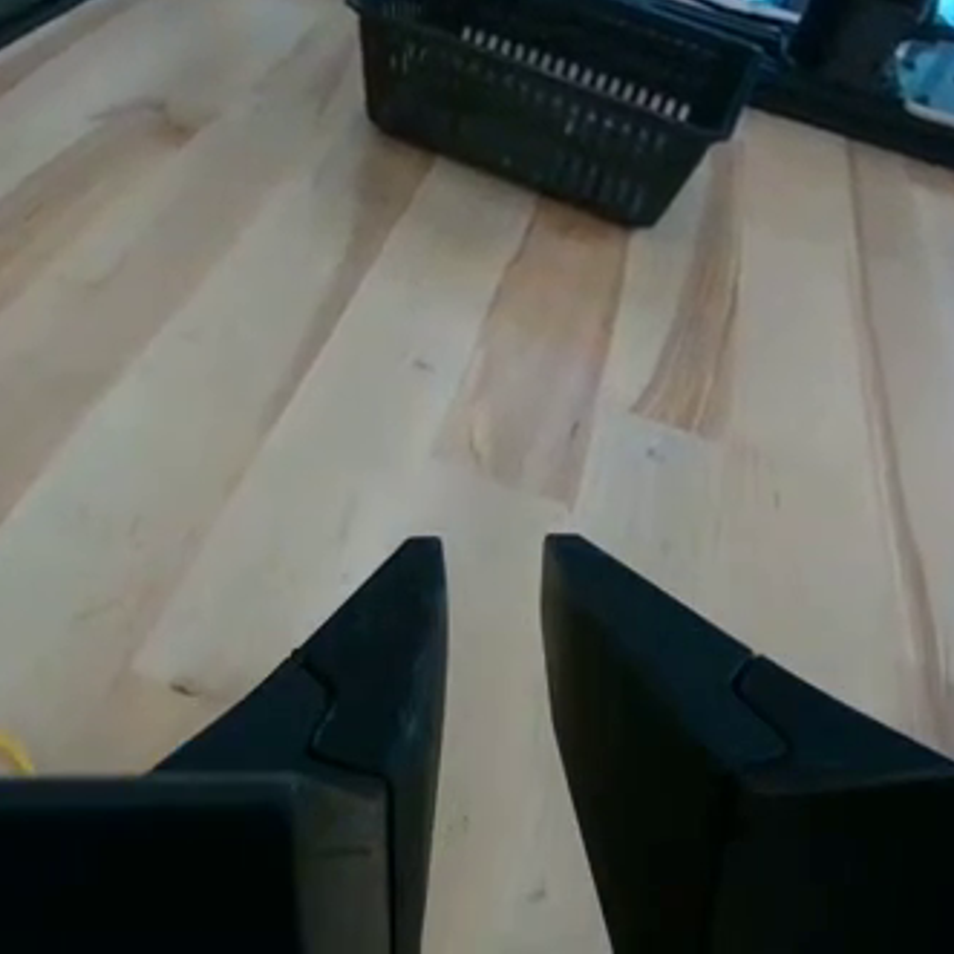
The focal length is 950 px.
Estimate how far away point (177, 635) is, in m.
0.217
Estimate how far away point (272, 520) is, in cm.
24.6
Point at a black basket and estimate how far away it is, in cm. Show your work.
Position in the image: (540, 79)
Opposite edges: (362, 15), (711, 143)
Size in the image = sqrt((711 - 362)^2 + (143 - 15)^2) = 372 px
Real size: about 14.4 cm
Distance = focal length * real size / size in the image = 950 * 14.4 / 372 = 36.8 cm
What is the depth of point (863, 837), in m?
0.043
